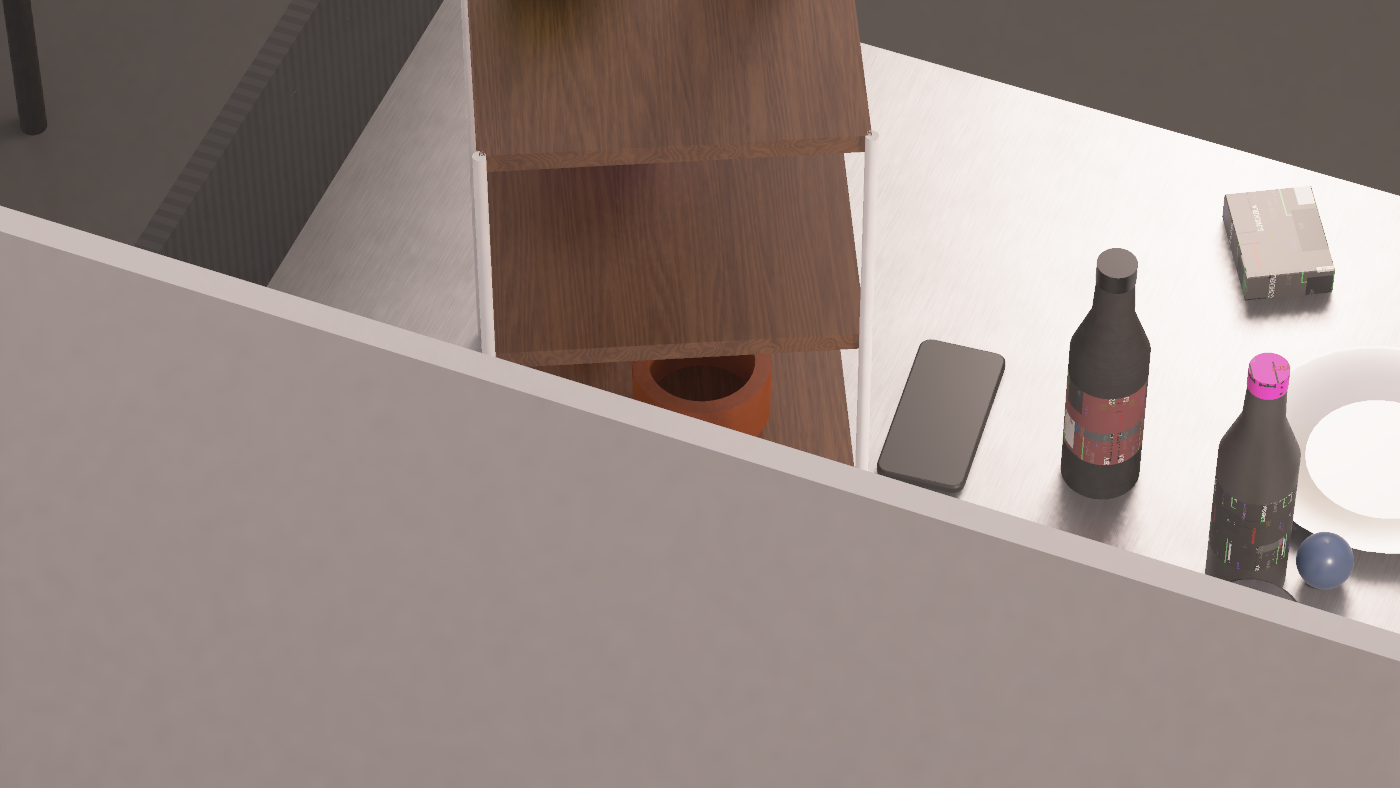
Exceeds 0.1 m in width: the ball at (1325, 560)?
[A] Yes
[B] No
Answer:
B
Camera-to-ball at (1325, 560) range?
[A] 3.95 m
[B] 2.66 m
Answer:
A
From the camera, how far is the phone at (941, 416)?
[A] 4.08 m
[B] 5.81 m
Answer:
A
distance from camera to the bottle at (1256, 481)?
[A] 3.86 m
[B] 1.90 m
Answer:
A
